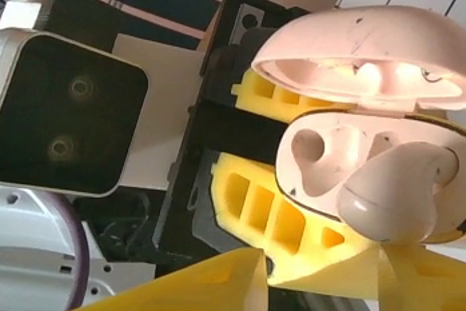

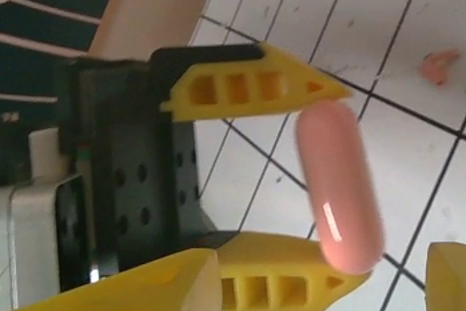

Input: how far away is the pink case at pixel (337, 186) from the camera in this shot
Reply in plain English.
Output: The pink case at pixel (337, 186) sits about 169mm away.
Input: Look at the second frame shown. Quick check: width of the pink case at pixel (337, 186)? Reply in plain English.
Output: About 21mm across.
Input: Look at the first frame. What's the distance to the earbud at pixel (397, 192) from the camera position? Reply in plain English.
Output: About 87mm.
